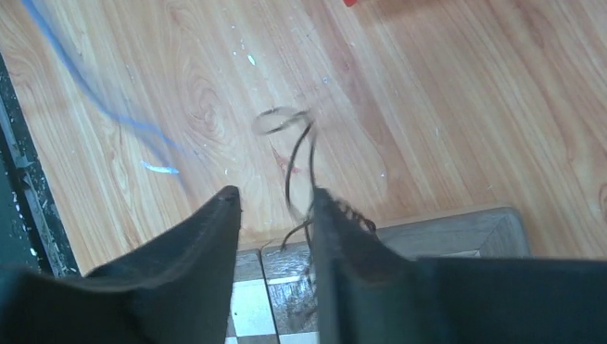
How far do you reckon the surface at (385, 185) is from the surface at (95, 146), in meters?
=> around 0.228 meters
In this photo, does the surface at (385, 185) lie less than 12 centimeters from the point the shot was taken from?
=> no
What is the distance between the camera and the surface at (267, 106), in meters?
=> around 0.264 meters
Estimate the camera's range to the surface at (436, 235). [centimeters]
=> around 21.4 centimeters
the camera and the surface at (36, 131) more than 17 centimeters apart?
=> yes
